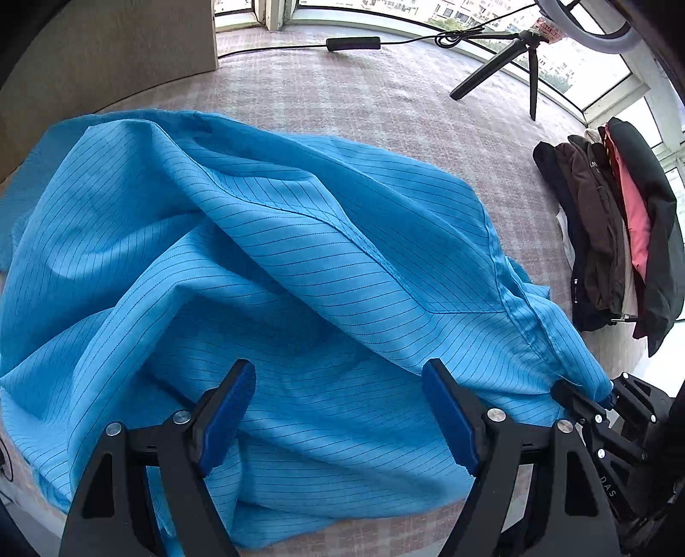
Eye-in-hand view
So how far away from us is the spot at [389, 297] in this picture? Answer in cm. 12.0 centimeters
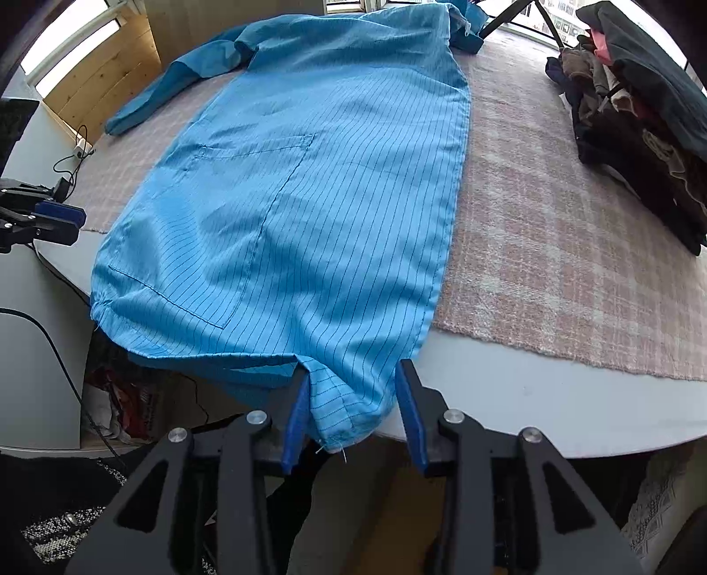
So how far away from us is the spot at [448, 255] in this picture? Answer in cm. 14.6 centimeters
